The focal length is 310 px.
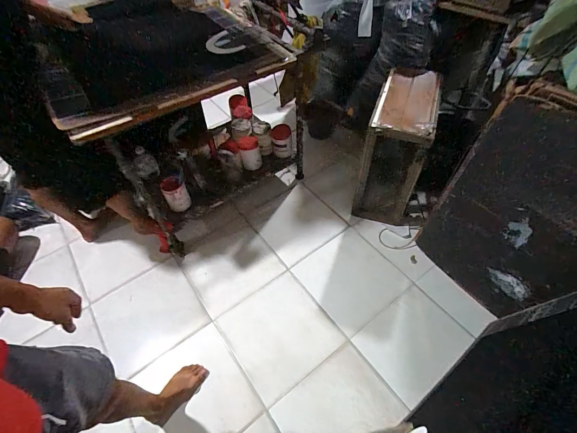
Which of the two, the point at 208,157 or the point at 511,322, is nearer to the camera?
the point at 511,322

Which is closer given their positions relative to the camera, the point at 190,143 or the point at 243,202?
the point at 243,202

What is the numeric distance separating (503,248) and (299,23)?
1242mm

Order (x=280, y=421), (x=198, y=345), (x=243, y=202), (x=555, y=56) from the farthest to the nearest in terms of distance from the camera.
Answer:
(x=243, y=202), (x=198, y=345), (x=280, y=421), (x=555, y=56)

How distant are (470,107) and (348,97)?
71.8 centimetres

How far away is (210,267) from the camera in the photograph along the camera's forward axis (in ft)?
4.780

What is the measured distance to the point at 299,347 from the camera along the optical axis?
1.248 m

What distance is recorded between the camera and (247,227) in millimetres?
1555

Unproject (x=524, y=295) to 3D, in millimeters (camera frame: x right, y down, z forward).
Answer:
(899, 302, 1164)

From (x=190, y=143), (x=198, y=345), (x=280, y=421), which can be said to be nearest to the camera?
(x=280, y=421)

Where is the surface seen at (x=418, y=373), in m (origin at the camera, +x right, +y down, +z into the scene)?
(0.486, 0.590, 1.144)

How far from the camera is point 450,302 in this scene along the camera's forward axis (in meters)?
1.330

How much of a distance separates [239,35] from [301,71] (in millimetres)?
304

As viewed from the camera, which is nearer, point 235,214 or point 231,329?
point 231,329

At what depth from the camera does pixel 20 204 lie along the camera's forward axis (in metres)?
1.615

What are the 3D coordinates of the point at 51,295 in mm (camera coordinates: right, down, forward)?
(-427, 142, 548)

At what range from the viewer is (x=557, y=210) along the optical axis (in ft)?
3.313

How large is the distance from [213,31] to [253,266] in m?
1.095

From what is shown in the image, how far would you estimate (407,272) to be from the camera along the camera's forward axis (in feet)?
4.686

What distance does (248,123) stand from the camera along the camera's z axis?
5.273 ft

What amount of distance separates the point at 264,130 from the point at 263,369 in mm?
1116

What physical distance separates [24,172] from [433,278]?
190.4cm

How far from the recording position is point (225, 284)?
4.620 ft
